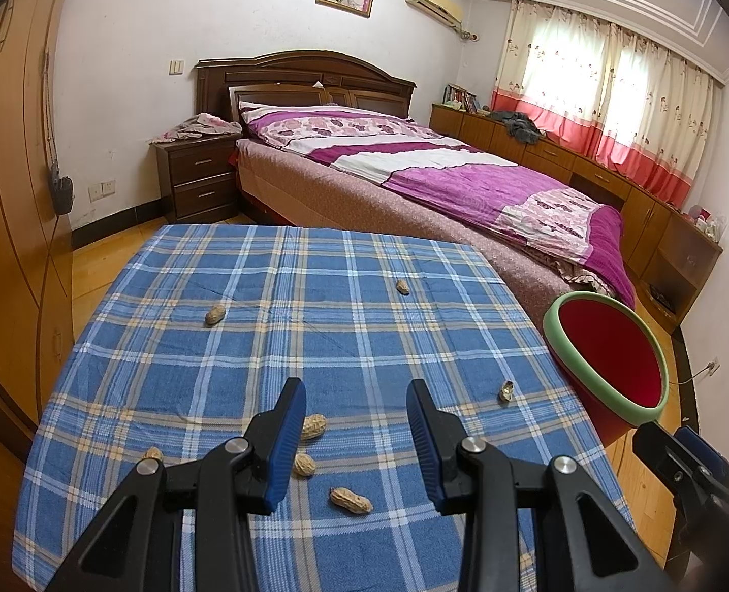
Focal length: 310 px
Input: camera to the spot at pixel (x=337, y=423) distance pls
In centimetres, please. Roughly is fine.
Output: 24
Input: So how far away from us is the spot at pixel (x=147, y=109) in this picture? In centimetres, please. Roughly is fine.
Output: 122
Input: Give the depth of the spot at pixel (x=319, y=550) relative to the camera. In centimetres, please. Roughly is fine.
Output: 15
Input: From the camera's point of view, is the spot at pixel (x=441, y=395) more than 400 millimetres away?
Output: No.
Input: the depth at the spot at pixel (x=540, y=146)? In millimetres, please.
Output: 2444
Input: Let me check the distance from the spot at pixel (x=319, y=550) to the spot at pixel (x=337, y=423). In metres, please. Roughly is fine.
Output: 0.11
